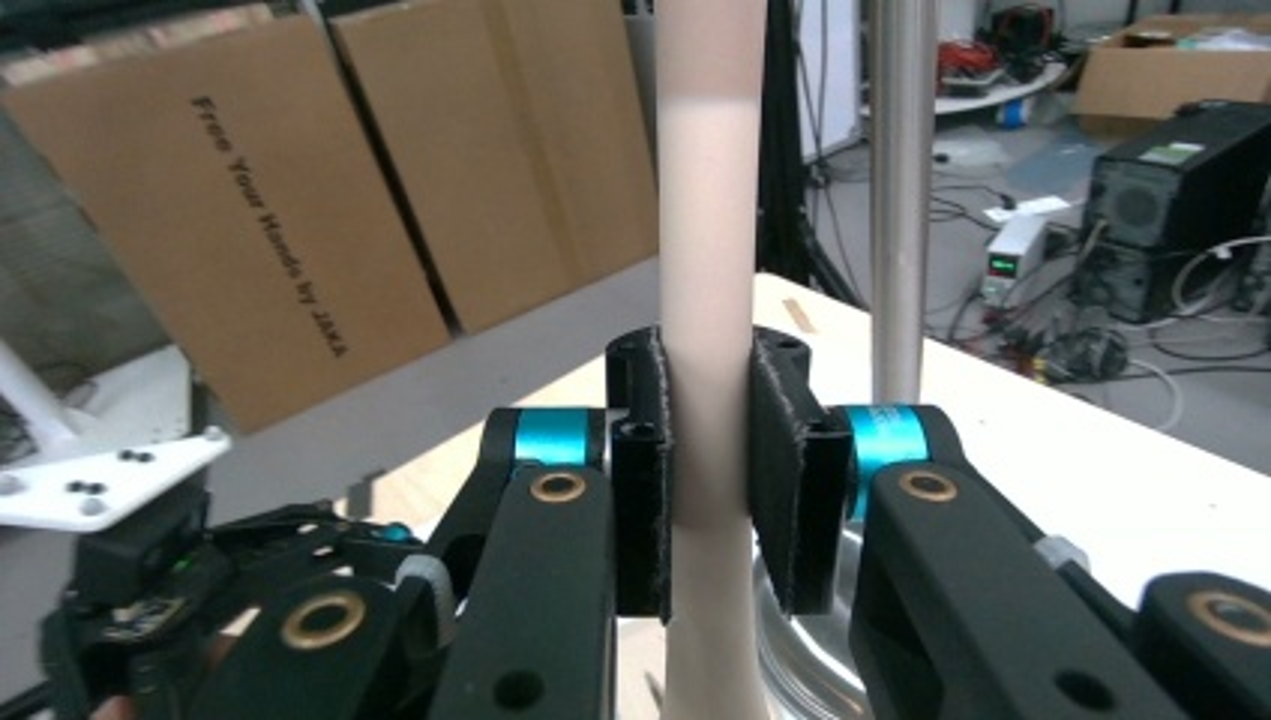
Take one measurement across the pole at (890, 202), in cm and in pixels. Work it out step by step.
Real span ~ 1.7 cm
Endpoints: (869, 202), (926, 202)
Span in the image = 926 - 869 = 57 px
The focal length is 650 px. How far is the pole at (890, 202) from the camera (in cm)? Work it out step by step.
Depth = focal length * real span / span in the image = 650 * 1.7 / 57 = 19.4 cm
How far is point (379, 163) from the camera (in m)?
1.723
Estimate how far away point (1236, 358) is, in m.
1.295
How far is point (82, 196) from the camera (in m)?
1.391
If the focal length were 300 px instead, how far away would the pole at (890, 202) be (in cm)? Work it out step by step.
Depth = focal length * real span / span in the image = 300 * 1.7 / 57 = 8.9 cm
